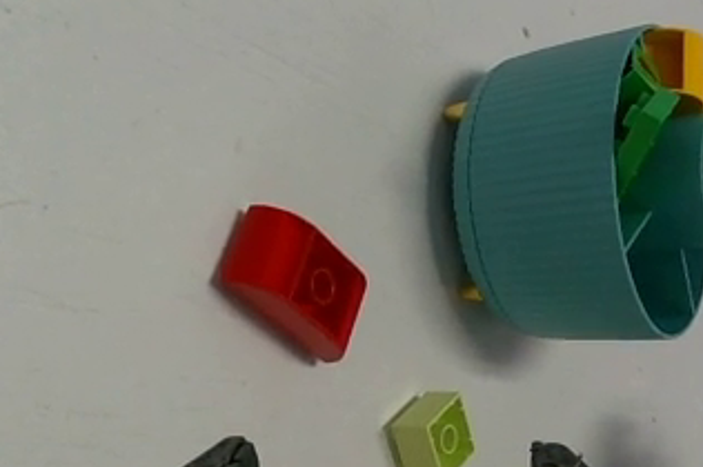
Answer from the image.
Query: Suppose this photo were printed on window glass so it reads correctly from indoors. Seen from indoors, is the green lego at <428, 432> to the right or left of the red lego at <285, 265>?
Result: right
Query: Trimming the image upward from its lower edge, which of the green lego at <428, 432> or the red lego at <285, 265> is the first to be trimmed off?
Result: the green lego
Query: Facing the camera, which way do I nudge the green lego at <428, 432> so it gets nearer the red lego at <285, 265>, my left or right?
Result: right
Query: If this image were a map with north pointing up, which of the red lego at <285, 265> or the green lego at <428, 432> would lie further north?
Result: the red lego
